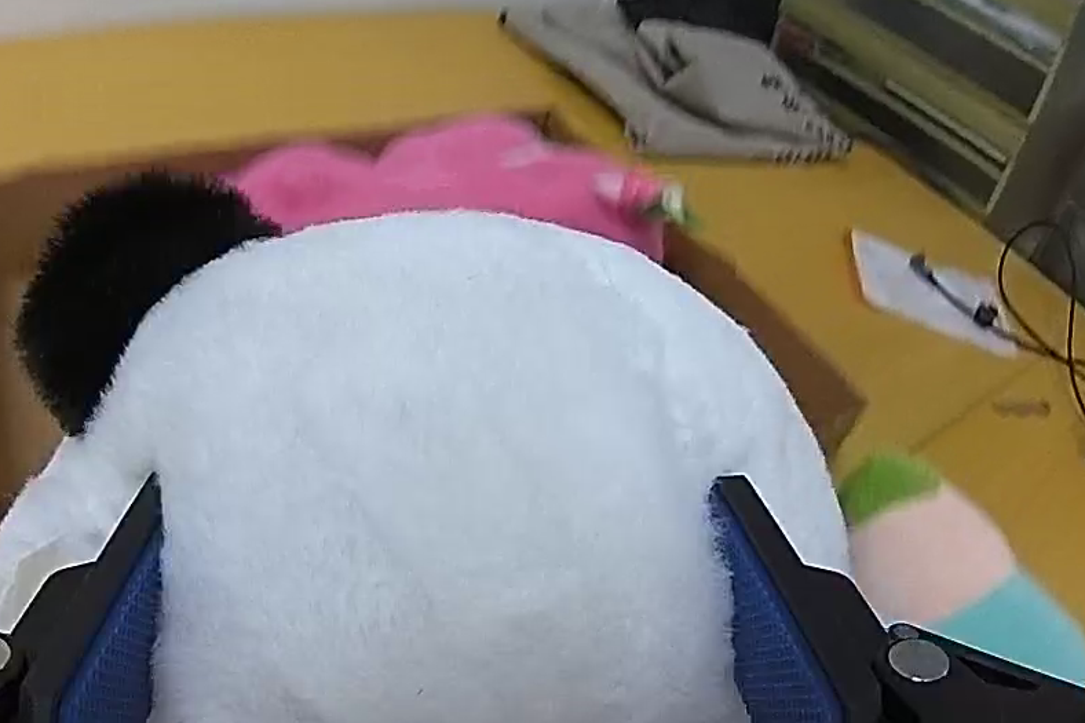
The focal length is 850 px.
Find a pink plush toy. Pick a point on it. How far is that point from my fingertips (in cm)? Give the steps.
Where the fingertips would meet: pixel (446, 485), depth ≈ 13.1 cm
Pink plush toy: pixel (460, 168), depth ≈ 52.9 cm
Forward = object depth − fingertip depth = 52.9 − 13.1 = 39.8 cm
Right of the fingertips ≈ 0.8 cm
Down from the fingertips ≈ -9.5 cm
Straight-line distance = √(forward² + right² + down²) = √(39.8² + 0.8² + (-9.5)²) = 40.9 cm
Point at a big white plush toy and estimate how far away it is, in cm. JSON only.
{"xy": [446, 554], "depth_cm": 9.3}
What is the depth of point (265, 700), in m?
0.086
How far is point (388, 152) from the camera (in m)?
0.578
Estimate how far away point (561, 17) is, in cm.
105.4
